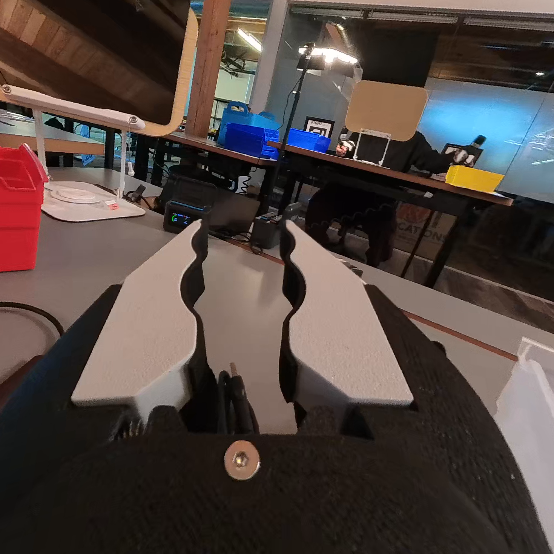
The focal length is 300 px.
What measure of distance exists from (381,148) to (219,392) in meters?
1.643

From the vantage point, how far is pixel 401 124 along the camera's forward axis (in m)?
1.470

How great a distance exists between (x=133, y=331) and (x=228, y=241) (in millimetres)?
476

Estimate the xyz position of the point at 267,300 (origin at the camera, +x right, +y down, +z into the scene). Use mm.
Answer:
(-14, 28, 395)

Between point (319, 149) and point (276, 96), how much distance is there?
2.324m

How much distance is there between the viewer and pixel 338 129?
142.01 inches

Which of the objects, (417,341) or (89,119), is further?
(89,119)

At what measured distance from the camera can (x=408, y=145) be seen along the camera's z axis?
1.755 m

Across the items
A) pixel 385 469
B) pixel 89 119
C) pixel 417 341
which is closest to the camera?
pixel 385 469

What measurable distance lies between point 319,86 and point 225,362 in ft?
13.328

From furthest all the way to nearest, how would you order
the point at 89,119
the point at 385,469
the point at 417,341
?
1. the point at 89,119
2. the point at 417,341
3. the point at 385,469

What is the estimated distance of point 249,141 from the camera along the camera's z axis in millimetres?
1843

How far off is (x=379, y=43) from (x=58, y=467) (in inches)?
67.15

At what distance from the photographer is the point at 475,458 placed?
0.061 metres

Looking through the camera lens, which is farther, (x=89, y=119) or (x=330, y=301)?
(x=89, y=119)

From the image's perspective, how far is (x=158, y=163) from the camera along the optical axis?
2.412m

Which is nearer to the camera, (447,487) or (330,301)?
(447,487)

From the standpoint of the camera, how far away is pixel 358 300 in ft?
0.303

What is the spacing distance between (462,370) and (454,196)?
1.384 m

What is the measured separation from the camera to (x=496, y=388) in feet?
1.199

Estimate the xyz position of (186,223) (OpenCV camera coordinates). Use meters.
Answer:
(-0.156, -0.093, 0.502)

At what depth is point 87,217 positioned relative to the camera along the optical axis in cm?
46.1

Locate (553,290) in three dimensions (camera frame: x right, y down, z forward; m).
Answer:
(2.774, 0.113, 3.432)
